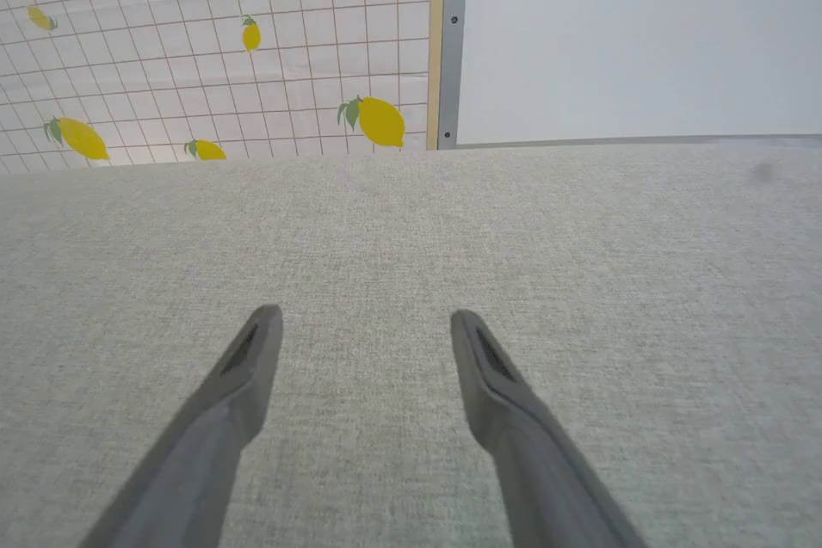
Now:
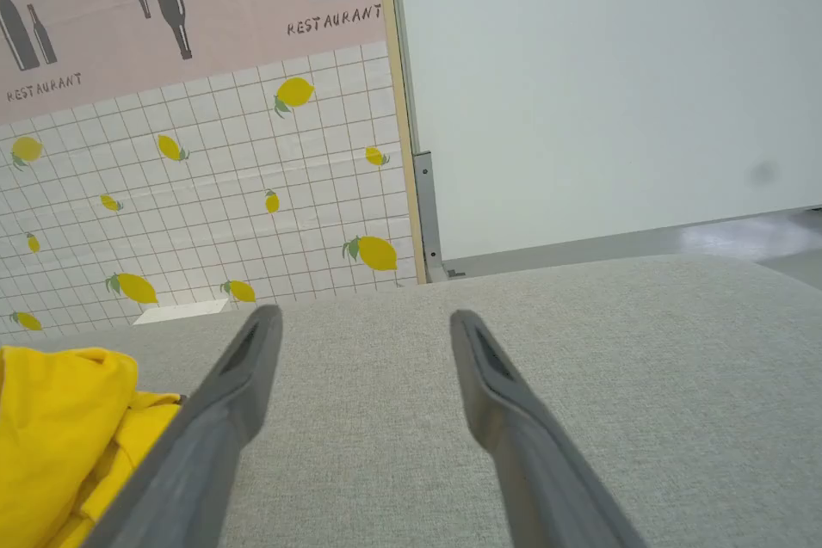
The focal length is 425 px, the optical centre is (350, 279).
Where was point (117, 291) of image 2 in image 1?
[59, 140]
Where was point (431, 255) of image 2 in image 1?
[445, 135]
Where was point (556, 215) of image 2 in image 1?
[602, 101]
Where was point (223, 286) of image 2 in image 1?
[187, 145]
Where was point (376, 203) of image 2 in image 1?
[387, 51]
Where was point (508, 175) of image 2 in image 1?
[556, 38]
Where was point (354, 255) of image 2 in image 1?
[351, 121]
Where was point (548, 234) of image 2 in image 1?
[587, 124]
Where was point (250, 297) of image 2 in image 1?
[220, 163]
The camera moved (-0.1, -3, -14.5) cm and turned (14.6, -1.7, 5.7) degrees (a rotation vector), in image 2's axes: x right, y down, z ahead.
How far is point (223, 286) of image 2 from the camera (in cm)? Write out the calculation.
In image 1: (187, 145)
Lens distortion: small
Without the rotation = (187, 145) rotated by (-14.6, 1.7, -5.7) degrees = (201, 273)
Disparity in x = 201 − 223 = -22 px
Pixels from centre = 201 − 350 = -149 px
Depth = (focal length × move right − pixels from centre × move ahead) / disparity = (425 × (-0.1) − (-149) × (-14.5)) / (-22) = (-42.5 − 2160.5) / (-22) = -2203 / (-22) = 100.1 cm
